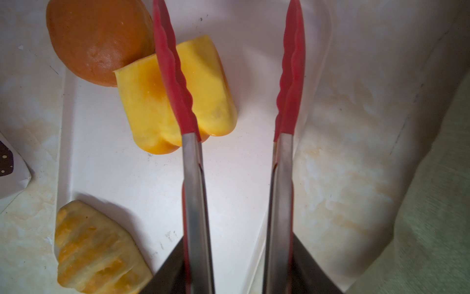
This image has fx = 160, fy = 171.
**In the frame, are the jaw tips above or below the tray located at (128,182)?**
below

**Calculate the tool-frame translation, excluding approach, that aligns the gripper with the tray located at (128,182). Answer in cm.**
left: 14.1 cm; down: 4.7 cm

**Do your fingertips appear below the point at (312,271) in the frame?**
no

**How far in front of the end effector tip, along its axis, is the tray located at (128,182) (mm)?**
105 mm

